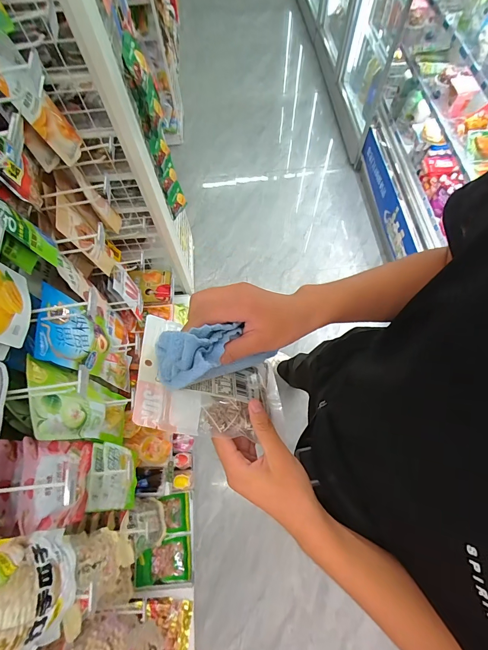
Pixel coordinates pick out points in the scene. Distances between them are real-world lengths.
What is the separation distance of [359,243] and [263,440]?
1.868 m

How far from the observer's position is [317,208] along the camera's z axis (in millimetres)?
1980

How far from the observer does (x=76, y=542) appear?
2.293 ft

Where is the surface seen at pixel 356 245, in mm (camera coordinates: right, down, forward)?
(687, -486, 1968)

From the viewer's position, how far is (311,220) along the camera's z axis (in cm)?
200.9

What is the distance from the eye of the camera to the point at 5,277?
0.577 meters

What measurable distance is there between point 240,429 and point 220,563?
1.270m

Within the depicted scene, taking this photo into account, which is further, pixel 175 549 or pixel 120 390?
pixel 175 549

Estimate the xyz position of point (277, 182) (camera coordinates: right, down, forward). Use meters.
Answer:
(0.226, -0.965, 2.169)

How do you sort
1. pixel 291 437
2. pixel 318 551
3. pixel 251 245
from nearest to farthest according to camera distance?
pixel 318 551 → pixel 291 437 → pixel 251 245

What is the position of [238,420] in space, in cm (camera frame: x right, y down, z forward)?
(-0.6, 10.3, 34.6)

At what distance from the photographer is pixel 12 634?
42.3 centimetres

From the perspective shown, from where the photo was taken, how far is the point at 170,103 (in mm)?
2015

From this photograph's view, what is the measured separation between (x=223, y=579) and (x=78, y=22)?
1.754 meters

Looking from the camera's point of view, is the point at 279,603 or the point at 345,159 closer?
the point at 279,603

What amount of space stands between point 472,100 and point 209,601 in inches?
89.58

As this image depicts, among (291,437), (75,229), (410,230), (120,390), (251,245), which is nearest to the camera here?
(75,229)

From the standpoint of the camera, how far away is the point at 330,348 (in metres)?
0.615

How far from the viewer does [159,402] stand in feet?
1.006

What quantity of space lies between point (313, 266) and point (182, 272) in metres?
0.753

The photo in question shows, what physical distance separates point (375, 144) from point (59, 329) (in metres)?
1.884

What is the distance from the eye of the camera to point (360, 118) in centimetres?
197.8
